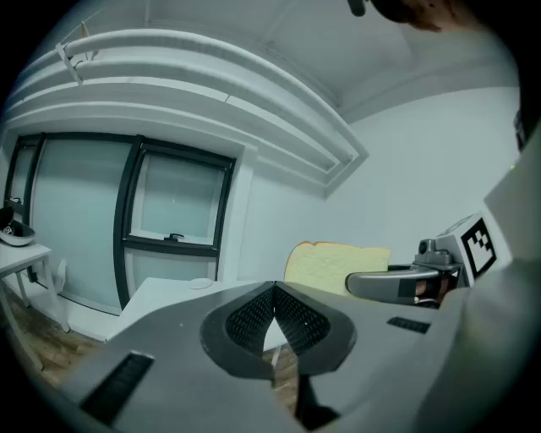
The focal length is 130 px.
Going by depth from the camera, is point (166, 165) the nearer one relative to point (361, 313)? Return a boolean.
false

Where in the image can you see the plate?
(202, 284)

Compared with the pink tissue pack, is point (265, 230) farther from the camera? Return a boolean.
not visible

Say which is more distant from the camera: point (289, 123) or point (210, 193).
point (210, 193)

